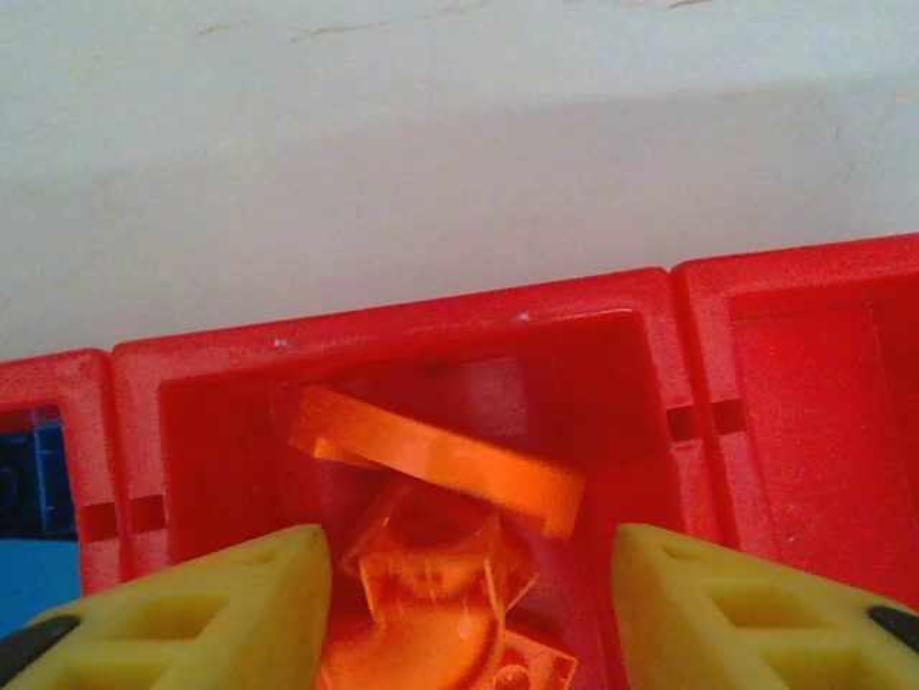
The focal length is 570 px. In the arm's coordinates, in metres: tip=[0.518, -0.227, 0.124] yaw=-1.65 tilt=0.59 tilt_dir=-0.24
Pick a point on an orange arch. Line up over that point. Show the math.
Orange arch: pixel (438, 460)
Spot straight below the gripper: (447, 504)
Error right in the picture: about -0.003 m
Error up in the picture: about 0.013 m
Picture right, in the arm's axes = (cos(yaw), sin(yaw)) = (cos(-1.65), sin(-1.65)) = (-0.079, -0.997)
Picture up, in the arm's axes = (-sin(yaw), cos(yaw)) = (0.997, -0.079)
Move = error right * picture right + error up * picture up = -0.003 * (-0.079, -0.997) + 0.013 * (0.997, -0.079) = (0.013, 0.002) m
Goal = tip + move = (0.518, -0.227) + (0.013, 0.002) = (0.531, -0.225) m
Length of the move = sqrt(0.013^2 + 0.002^2) = 0.013 m
Lined up to begin with (within 0.02 m)? 0.013 < 0.02, so yes
